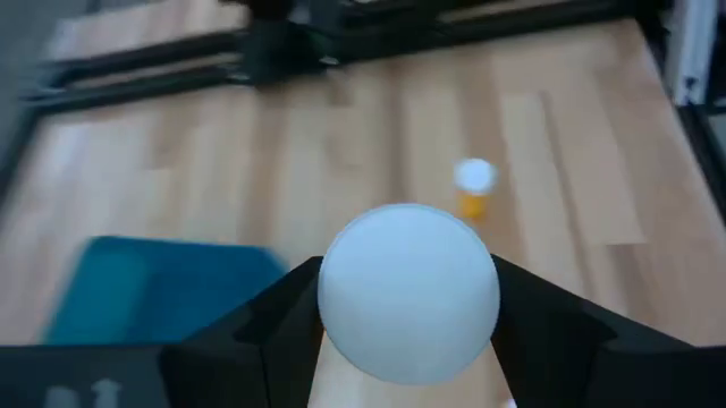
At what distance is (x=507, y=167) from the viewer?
0.325 m

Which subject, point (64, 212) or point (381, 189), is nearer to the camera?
point (381, 189)

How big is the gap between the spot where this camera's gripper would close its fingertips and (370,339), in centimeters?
2.6

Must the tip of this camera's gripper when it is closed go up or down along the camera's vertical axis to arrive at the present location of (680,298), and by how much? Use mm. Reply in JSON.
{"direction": "down", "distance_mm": 45}

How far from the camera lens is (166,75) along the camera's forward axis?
461 millimetres

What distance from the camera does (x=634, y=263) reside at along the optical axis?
0.893 feet

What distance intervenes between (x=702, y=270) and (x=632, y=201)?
6.5cm

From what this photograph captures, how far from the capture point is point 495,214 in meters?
0.310

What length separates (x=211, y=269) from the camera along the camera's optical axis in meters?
0.339

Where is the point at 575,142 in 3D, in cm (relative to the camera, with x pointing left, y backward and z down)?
(-18.4, -32.1, -5.8)

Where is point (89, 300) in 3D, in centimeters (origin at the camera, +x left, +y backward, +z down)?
(23.9, -31.2, 8.0)

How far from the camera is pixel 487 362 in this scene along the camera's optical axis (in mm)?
266

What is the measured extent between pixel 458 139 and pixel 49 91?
0.544 m

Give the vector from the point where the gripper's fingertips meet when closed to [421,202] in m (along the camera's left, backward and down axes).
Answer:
(-0.039, -0.219, -0.024)

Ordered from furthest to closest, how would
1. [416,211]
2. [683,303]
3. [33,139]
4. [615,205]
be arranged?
[33,139] → [615,205] → [683,303] → [416,211]

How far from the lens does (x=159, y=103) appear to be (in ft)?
1.488

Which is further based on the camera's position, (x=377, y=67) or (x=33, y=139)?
(x=33, y=139)

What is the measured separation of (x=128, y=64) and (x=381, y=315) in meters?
0.563

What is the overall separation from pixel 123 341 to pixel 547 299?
38.3 cm

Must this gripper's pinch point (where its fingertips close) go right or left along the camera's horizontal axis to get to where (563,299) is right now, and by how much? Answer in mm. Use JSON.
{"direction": "right", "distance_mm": 29}

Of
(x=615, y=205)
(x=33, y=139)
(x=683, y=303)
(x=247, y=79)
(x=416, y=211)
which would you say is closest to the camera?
(x=416, y=211)

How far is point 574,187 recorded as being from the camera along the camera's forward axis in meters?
0.305

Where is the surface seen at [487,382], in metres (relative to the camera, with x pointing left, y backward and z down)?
(-0.086, -0.261, 0.125)

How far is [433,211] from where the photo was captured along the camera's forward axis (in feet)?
0.318

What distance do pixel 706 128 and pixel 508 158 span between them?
156 millimetres

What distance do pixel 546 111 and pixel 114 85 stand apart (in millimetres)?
521

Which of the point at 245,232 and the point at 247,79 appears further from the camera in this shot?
the point at 247,79
